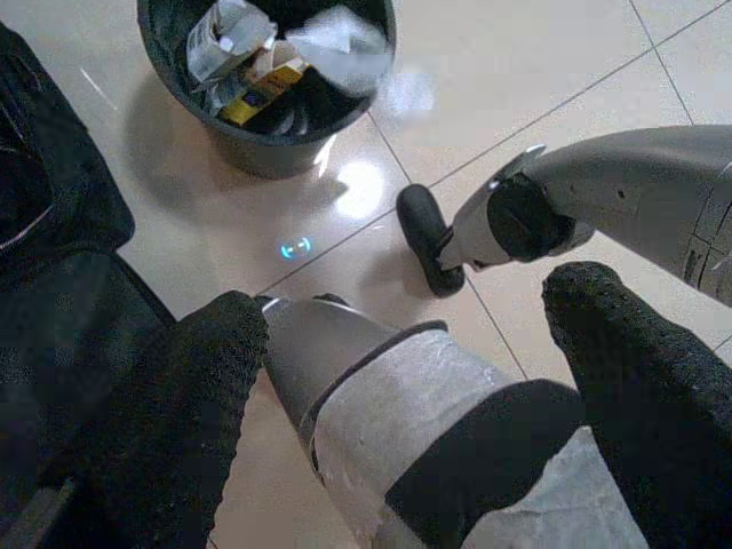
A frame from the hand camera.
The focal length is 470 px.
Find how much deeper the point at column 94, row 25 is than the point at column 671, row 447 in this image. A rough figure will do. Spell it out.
fifty-three centimetres

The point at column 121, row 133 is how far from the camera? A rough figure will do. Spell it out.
sixty-one centimetres

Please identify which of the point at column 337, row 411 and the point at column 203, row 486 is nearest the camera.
the point at column 203, row 486

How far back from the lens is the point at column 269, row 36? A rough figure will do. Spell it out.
fifty-two centimetres

